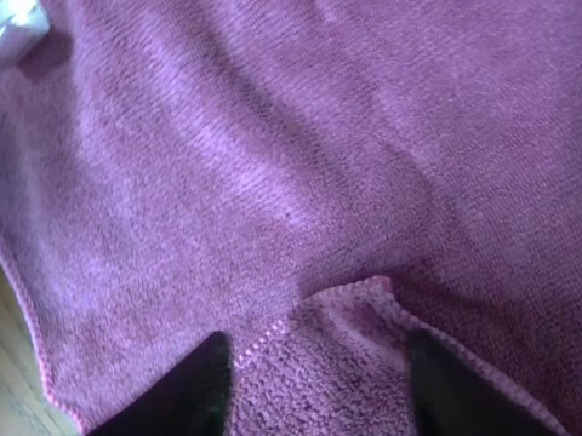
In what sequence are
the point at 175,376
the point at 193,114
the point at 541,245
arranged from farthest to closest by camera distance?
the point at 193,114
the point at 541,245
the point at 175,376

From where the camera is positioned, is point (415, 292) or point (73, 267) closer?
point (415, 292)

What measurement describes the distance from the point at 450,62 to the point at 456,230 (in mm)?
52

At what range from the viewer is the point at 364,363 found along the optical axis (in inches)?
4.83

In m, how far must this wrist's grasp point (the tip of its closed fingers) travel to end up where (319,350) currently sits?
0.033

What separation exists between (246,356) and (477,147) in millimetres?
99

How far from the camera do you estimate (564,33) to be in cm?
11.1

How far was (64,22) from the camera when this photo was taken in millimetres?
145

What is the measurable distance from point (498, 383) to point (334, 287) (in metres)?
0.056

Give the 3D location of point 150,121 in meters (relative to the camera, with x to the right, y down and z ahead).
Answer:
(-0.048, -0.033, 0.139)

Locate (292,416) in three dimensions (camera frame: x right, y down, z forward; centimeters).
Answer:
(0.1, 6.4, 12.8)

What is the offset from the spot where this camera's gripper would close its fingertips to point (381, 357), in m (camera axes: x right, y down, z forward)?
(0.023, 0.009, 0.026)

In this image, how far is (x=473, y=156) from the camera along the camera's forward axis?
0.118 metres

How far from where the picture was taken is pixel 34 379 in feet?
0.495

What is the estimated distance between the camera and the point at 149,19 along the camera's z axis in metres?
0.138

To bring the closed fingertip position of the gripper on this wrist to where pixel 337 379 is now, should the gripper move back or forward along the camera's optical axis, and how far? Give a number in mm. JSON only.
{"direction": "forward", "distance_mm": 30}

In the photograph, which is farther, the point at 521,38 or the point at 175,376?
the point at 521,38

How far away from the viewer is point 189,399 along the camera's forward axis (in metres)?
0.067

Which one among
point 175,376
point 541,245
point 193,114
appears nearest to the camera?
point 175,376

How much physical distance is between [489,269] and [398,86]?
0.063 meters

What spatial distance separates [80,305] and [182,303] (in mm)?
39

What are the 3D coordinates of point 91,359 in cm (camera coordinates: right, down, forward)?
(-7.1, 5.1, 14.5)

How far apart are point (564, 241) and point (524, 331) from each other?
0.029 meters

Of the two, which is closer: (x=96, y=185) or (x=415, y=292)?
(x=415, y=292)

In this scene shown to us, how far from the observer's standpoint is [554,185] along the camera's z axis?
112 millimetres

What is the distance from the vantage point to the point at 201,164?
0.135m

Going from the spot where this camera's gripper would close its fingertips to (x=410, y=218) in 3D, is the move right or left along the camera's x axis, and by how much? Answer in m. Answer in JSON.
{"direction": "right", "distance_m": 0.032}
